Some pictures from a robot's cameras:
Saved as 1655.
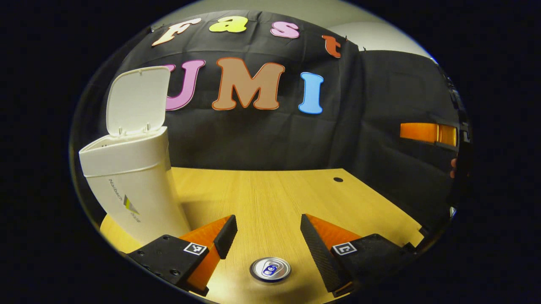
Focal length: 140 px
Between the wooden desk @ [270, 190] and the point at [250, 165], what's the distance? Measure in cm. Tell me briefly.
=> Around 28 cm.
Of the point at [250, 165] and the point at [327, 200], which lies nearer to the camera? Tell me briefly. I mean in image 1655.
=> The point at [327, 200] is nearer the lens.
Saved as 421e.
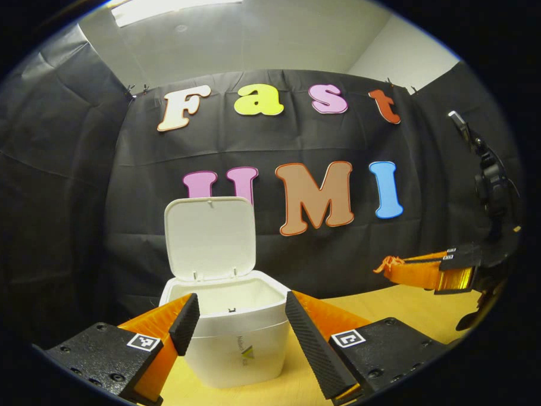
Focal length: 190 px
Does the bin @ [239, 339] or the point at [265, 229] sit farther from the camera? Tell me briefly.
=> That's the point at [265, 229].
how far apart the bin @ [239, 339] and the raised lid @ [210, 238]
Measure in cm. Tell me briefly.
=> Looks like 24 cm.
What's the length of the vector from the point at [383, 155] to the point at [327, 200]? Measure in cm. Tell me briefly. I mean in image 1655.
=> I'd say 52 cm.
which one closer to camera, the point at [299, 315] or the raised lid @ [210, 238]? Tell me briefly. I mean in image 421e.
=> The point at [299, 315], I think.
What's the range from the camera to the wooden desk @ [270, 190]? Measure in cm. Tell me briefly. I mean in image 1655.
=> The camera is 47 cm from the wooden desk @ [270, 190].
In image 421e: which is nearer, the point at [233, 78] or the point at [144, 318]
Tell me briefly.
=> The point at [144, 318], it seems.
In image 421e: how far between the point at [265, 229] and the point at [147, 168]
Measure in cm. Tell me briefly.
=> I get 59 cm.
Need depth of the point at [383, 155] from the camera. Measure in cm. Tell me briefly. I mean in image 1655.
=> The depth is 57 cm.
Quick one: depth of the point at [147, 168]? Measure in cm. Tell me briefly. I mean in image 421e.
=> Around 69 cm.
